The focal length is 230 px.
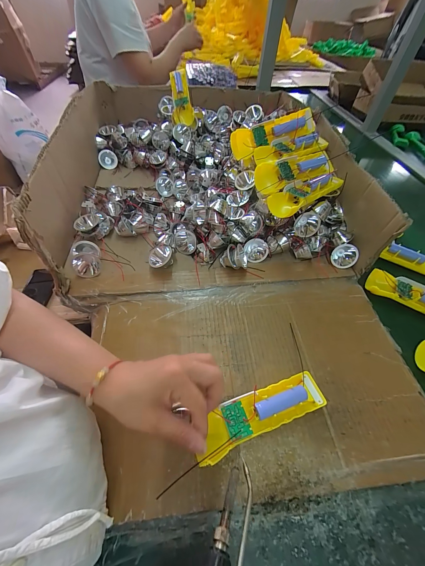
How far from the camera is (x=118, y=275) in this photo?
378 mm

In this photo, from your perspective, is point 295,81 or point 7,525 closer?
point 7,525

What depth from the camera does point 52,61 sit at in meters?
1.600

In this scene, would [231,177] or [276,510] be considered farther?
[231,177]

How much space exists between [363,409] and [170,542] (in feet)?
0.816

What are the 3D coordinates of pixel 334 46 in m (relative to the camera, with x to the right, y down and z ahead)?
(0.583, -1.131, 1.110)

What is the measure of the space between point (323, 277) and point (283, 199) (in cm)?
14.6

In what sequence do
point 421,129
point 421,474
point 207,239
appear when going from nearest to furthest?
point 421,474 < point 207,239 < point 421,129

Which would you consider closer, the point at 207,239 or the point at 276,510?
the point at 276,510

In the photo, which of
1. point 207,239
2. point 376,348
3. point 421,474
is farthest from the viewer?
point 207,239

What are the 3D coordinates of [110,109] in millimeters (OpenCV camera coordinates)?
(-245, -416, 557)

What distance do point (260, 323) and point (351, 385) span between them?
0.137 metres

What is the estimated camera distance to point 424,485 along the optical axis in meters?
0.239

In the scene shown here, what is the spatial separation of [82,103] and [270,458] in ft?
2.187

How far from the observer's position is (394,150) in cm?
64.5

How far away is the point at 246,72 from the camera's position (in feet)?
2.979

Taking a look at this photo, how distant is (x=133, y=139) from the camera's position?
543 mm

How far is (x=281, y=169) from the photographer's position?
1.211ft

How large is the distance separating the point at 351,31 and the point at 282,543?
2.340 m

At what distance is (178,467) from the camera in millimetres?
249

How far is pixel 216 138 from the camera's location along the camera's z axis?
0.579m

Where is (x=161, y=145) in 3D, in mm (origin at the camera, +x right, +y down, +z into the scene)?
(-123, -330, 557)

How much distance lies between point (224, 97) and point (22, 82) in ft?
6.715
